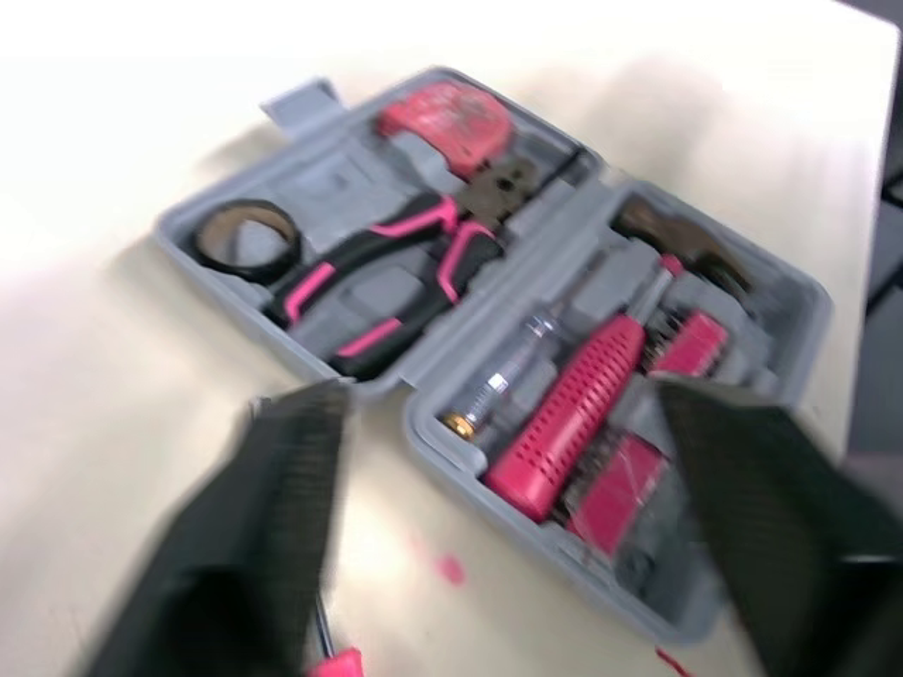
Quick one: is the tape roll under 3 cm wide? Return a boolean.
false
